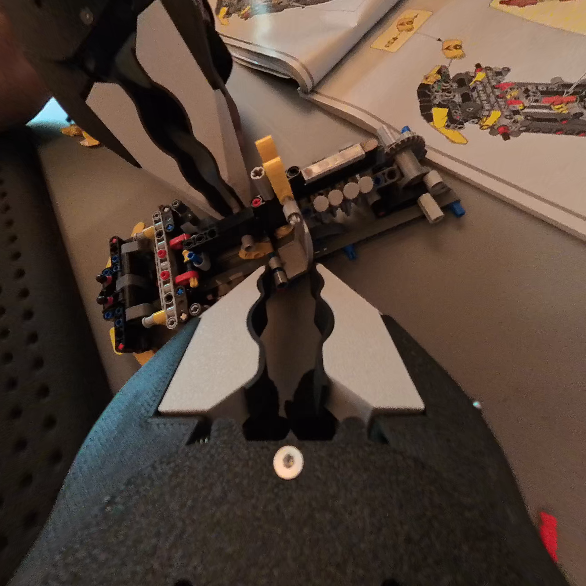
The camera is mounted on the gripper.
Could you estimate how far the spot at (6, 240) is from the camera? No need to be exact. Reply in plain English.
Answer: Its depth is about 0.22 metres.
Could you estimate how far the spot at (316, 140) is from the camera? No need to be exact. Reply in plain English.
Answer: Its depth is about 0.19 metres.
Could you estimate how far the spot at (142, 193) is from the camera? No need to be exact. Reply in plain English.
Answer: Its depth is about 0.22 metres.
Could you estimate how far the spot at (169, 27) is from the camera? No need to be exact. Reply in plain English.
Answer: Its depth is about 0.12 metres.
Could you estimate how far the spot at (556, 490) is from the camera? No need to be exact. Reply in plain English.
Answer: Its depth is about 0.10 metres.
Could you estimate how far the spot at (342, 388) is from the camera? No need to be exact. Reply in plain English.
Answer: Its depth is about 0.07 metres.
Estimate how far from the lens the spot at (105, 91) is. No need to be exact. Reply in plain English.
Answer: Maybe 0.13 metres.
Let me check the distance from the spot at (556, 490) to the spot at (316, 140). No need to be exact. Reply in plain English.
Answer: About 0.23 metres.
